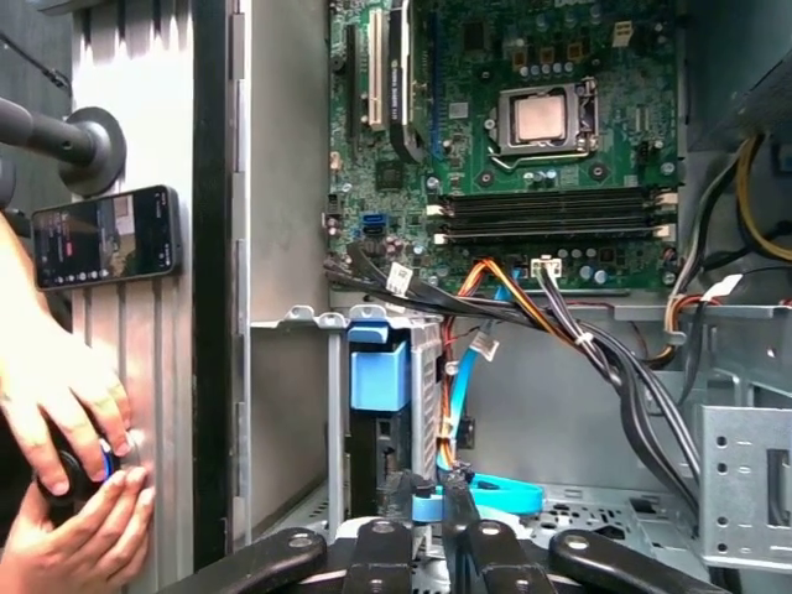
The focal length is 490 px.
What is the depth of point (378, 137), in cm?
37.2
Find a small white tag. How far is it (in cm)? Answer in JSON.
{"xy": [485, 345], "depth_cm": 31.2}
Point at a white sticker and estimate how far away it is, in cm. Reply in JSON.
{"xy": [400, 277], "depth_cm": 29.3}
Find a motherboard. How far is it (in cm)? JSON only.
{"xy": [504, 129], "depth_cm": 34.4}
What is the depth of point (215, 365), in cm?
22.5
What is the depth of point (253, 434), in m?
0.28
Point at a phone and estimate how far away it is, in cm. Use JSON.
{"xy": [119, 238], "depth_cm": 43.7}
